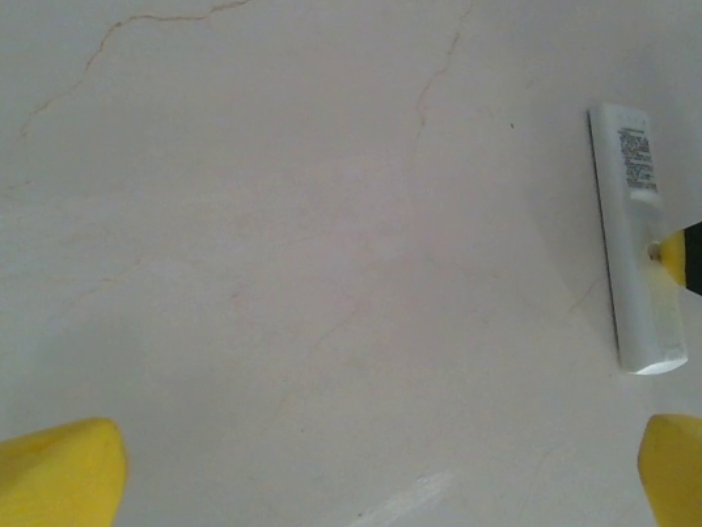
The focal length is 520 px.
Tell me the distance between the camera and point x=219, y=471.
[A] 44.4 centimetres
[B] 10.5 centimetres
[C] 21.6 centimetres
=> C
Tell me the distance between the camera and point x=356, y=315.
[A] 12.1 centimetres
[B] 25.1 centimetres
[C] 5.8 centimetres
=> B
Tell me the distance between the camera and point x=544, y=292.
[A] 8.1 centimetres
[B] 59.4 centimetres
[C] 30.5 centimetres
[D] 15.7 centimetres
=> C
Tell me the distance between the camera and point x=685, y=266.
[A] 58.5 centimetres
[B] 28.8 centimetres
[C] 14.1 centimetres
=> B
Tell me the distance between the camera and point x=476, y=70.
[A] 55.8 centimetres
[B] 30.5 centimetres
=> B
Tell me the distance between the camera and point x=662, y=66.
[A] 38.9 centimetres
[B] 18.6 centimetres
=> A
Point x=544, y=292 from point x=685, y=266, distance?
[A] 12.7 centimetres
[B] 8.1 centimetres
[C] 31.2 centimetres
[D] 19.9 centimetres
=> B
Depth reading at point x=442, y=29?
[A] 29.7 centimetres
[B] 56.1 centimetres
=> A
